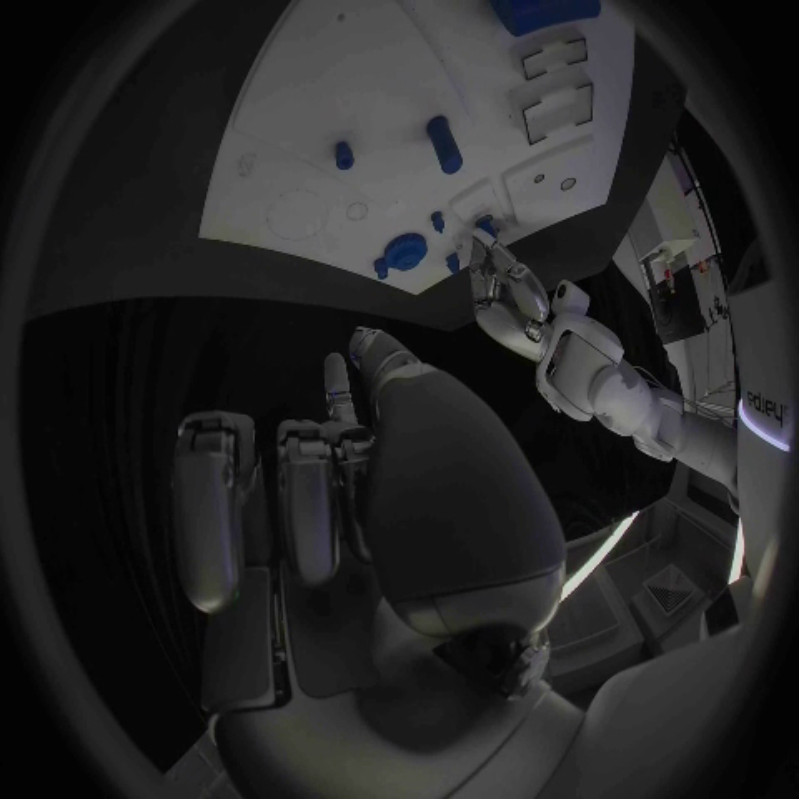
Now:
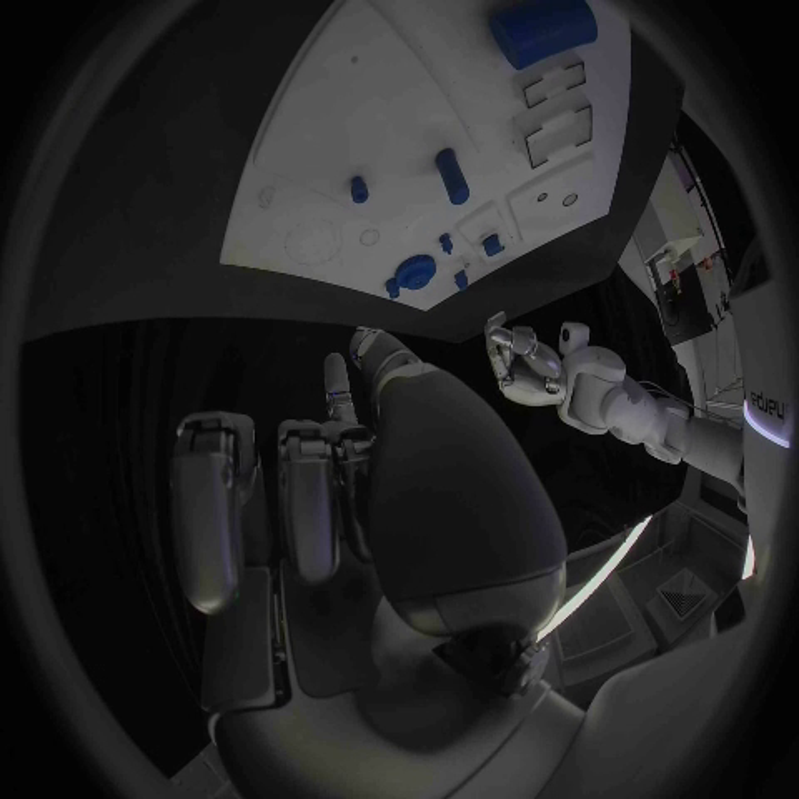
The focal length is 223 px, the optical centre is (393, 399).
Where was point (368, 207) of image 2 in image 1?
[355, 176]
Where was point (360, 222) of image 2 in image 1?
[347, 194]
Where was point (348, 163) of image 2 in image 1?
[334, 128]
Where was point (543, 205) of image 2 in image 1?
[540, 187]
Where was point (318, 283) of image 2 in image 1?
[303, 261]
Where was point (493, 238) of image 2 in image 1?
[487, 219]
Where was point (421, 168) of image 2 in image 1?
[412, 137]
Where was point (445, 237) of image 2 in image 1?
[437, 215]
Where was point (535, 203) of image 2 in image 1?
[531, 185]
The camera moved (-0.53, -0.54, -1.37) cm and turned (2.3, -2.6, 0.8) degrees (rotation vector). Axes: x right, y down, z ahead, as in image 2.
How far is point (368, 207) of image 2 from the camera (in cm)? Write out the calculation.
In image 1: (355, 176)
Lens distortion: too large to triangulate
Depth by eye ≈ 17.3 cm
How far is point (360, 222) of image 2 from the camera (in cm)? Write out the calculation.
In image 1: (347, 194)
Lens distortion: too large to triangulate
Depth by eye ≈ 20.4 cm
